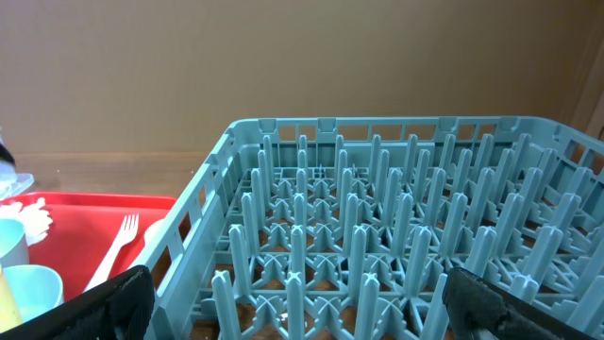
Lining up the fingers on the light blue bowl @ (x=34, y=281) means moving them 24.3 centimeters left and 13.8 centimeters down.
From where the picture was taken, the light blue bowl @ (x=34, y=281) is about 27.8 centimeters away.
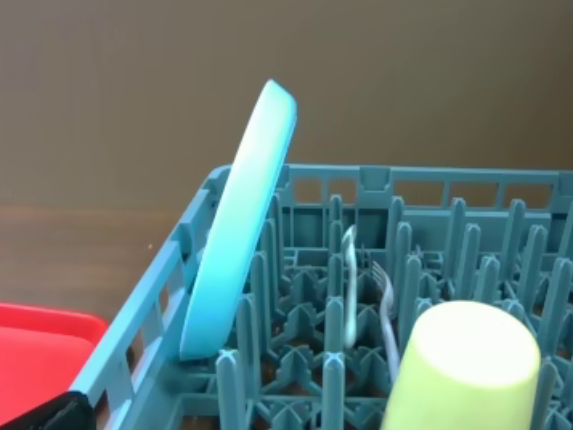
From where the picture was taken, the yellow cup @ (x=464, y=390) is about 21.6 centimeters away.
